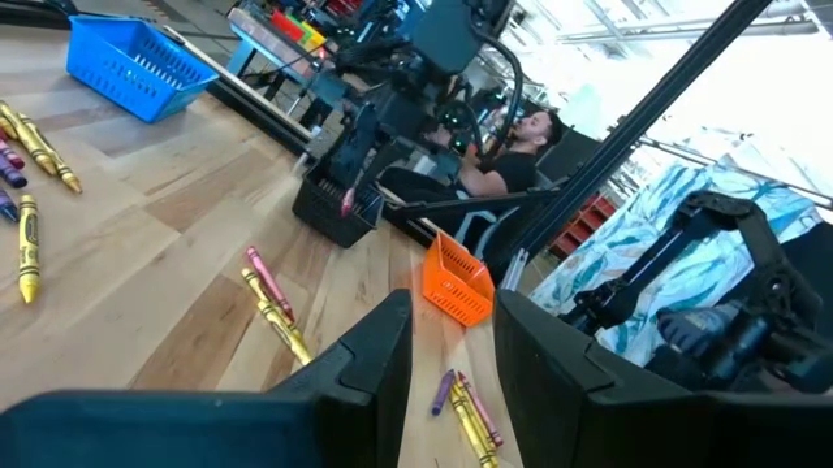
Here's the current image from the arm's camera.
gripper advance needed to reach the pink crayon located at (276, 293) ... 248 millimetres
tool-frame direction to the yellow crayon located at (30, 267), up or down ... down
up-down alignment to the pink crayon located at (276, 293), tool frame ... down 125 millimetres
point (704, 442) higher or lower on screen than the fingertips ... lower
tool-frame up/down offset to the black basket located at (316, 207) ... down 90 millimetres
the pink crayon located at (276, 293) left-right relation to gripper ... left
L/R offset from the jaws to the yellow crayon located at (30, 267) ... left 242 millimetres
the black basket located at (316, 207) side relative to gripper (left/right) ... left
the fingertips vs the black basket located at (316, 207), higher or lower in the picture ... lower
